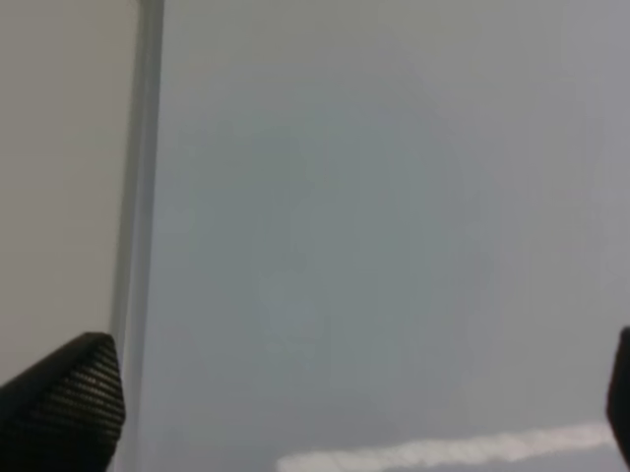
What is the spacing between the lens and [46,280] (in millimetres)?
398

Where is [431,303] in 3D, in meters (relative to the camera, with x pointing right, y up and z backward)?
(0.076, -0.044, -0.409)

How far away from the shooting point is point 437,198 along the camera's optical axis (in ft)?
1.441

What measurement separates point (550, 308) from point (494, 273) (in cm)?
4.3

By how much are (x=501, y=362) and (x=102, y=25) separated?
1.285ft

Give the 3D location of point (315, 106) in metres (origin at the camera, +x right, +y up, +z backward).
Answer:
(-0.004, 0.103, -0.463)

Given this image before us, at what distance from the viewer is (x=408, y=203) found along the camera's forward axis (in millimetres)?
437

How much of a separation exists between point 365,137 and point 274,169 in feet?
0.245

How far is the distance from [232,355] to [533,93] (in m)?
0.308

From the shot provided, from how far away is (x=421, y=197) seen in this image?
0.439 m

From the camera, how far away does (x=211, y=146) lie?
0.448 metres

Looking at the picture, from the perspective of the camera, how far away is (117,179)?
44.6 cm

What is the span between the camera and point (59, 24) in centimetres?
45.1

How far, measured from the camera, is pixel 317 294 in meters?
0.408

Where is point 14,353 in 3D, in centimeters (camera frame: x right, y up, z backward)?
(-19.0, -7.1, -37.5)

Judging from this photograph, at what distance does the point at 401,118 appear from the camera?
1.519 feet

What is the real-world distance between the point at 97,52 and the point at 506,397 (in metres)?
0.390

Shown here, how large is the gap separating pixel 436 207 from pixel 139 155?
227 millimetres
